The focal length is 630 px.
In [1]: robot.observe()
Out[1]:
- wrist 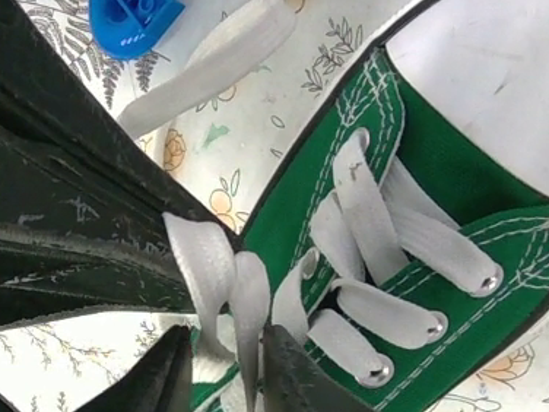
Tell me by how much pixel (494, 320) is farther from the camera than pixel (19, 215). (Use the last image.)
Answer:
2.5 in
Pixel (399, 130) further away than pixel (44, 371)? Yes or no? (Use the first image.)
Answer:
no
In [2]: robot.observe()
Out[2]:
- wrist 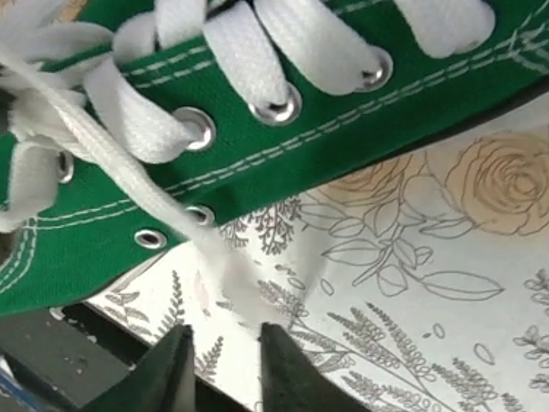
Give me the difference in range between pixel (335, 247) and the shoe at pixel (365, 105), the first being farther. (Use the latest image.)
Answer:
2.6 in
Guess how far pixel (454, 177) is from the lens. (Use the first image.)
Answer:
6.2 in
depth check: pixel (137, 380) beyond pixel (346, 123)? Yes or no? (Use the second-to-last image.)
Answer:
no
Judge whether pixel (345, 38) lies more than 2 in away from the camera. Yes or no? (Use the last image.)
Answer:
yes
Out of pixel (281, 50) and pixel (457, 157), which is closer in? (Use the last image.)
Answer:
pixel (281, 50)
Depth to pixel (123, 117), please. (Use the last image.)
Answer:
4.6 in
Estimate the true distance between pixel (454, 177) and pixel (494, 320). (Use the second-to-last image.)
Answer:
1.4 in
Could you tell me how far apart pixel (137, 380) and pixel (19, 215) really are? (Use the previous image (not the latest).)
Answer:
1.3 in
